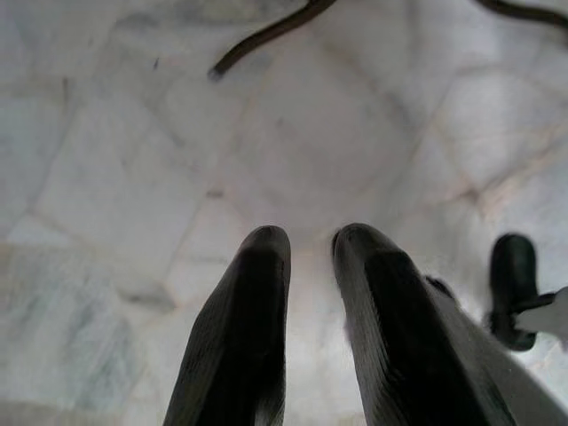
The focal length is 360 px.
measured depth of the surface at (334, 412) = 66 cm
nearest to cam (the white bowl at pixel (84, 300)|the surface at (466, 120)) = not visible
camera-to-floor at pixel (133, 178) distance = 75 cm
